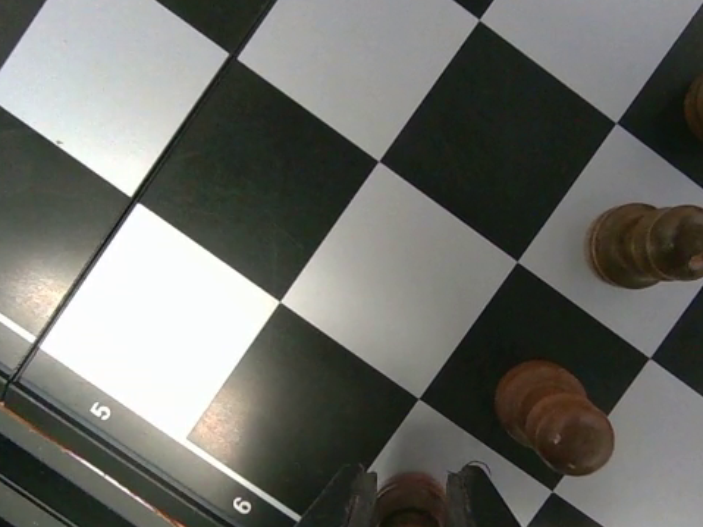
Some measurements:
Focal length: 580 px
Query: How far forward along the approach axis does the board at (379,262) sit relative to the gripper's fingertips in inches?
Result: 1.1 inches
Query: By how much, and which way, is the board at (379,262) off to the side of the gripper in inches?
Result: left by 0.3 inches
Query: What vertical correction in the tool frame aligns the tool tip with the board at (379,262) in inches?
Result: up by 1.2 inches
